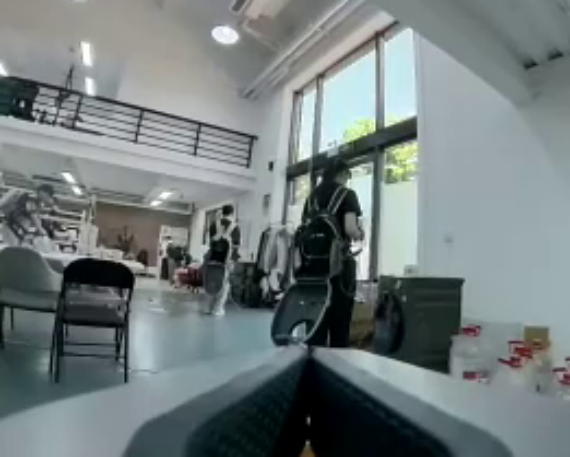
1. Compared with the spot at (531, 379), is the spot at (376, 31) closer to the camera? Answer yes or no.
no
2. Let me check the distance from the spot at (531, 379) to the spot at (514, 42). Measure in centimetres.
234 cm
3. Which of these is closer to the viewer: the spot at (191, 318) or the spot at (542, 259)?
the spot at (542, 259)
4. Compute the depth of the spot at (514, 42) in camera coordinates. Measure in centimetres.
194 cm
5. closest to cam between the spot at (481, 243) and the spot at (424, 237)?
the spot at (481, 243)
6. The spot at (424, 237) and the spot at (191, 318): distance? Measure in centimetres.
304 cm
